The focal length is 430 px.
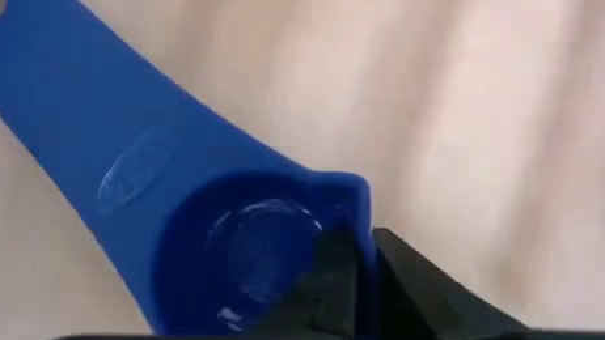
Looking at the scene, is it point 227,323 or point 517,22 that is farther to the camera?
point 517,22

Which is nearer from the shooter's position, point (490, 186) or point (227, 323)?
point (227, 323)

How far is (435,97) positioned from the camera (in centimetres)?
12.2

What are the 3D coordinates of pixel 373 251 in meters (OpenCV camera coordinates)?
(0.015, 0.018, 0.091)

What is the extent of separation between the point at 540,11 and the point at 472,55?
0.029 metres

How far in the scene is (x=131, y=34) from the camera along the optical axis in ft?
0.348

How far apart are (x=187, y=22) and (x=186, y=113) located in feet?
0.088

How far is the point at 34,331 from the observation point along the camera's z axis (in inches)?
3.99

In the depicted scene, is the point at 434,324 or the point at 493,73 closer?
the point at 434,324

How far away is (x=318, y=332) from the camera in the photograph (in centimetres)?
5.8

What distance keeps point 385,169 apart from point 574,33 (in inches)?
3.06

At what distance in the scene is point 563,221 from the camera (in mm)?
130

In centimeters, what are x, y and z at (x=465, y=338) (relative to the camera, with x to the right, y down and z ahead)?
(2.2, 2.2, 5.5)

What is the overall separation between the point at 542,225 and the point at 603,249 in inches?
0.97

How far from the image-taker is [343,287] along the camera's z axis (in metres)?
0.072

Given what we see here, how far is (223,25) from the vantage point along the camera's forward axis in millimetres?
111

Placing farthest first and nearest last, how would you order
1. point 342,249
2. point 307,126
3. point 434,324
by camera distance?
point 307,126 → point 342,249 → point 434,324

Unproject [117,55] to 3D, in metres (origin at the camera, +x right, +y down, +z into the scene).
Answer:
(-0.043, -0.027, 0.100)

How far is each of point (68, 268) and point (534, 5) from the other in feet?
0.496

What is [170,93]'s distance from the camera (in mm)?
99

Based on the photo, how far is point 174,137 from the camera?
0.321ft

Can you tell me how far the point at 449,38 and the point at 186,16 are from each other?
0.244 ft

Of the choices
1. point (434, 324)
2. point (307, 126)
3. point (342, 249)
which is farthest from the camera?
point (307, 126)
